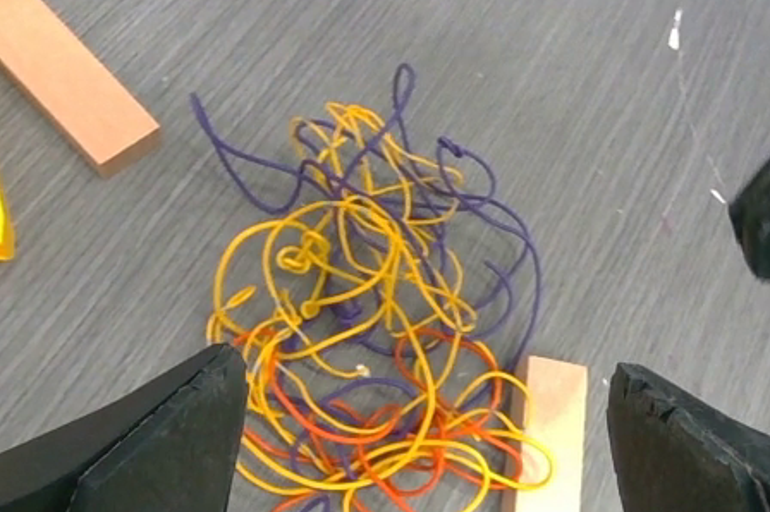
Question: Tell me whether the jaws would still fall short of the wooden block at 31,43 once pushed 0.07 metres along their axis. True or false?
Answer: True

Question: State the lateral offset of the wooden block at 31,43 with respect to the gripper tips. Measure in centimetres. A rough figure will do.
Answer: 14 centimetres left

